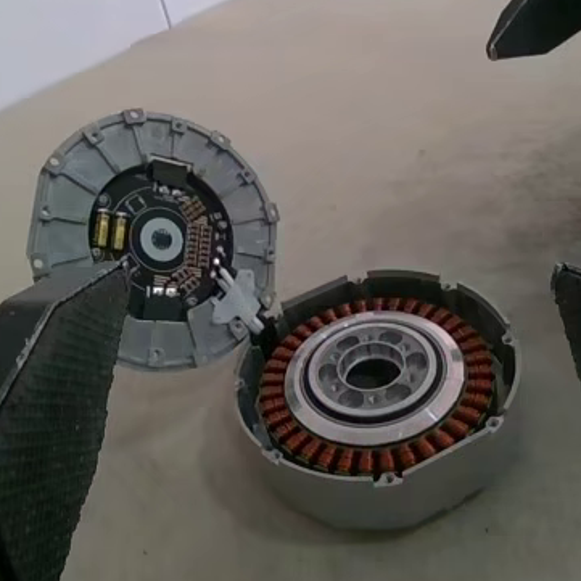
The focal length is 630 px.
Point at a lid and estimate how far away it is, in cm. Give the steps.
Pixel: (147, 190)
Endpoints: (63, 143), (258, 331)
Size in the image = √((258 − 63)² + (331 − 143)²) = 271 px
Real size ≈ 8.1 cm
Depth = focal length × real size / size in the image = 630 × 8.1 / 271 = 18.8 cm
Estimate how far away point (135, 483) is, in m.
0.193
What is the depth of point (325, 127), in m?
0.375
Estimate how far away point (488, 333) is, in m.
0.191
